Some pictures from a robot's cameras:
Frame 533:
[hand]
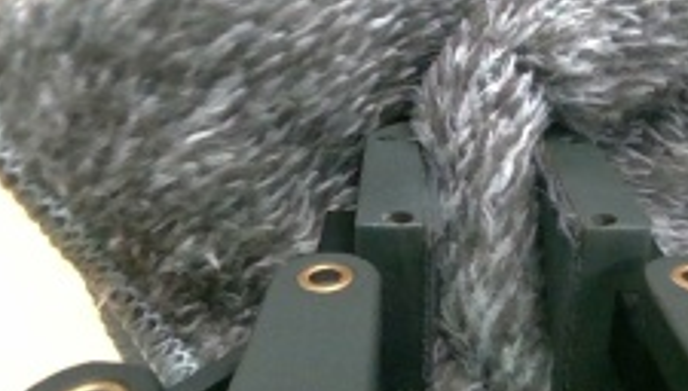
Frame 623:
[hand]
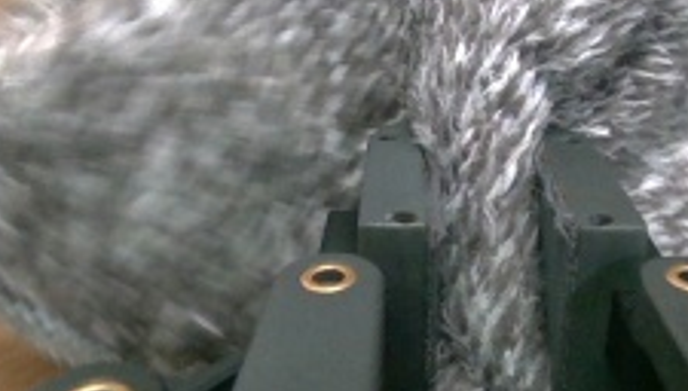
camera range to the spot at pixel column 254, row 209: 0.11 metres
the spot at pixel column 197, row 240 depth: 0.11 metres
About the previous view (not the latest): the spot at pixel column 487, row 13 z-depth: 0.10 metres
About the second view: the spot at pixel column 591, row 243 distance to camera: 0.08 metres
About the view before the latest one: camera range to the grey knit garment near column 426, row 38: 0.10 metres
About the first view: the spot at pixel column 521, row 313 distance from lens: 0.09 metres
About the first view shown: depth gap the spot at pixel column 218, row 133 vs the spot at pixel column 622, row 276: 0.02 metres
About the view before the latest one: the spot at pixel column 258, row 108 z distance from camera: 0.10 metres
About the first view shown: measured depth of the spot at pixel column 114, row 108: 0.10 metres
